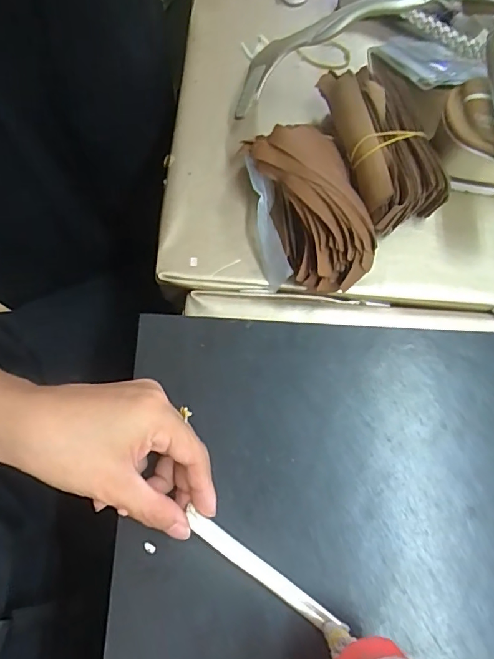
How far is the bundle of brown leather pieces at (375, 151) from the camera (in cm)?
38.8
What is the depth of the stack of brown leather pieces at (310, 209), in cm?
36.2
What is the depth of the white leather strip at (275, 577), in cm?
28.4
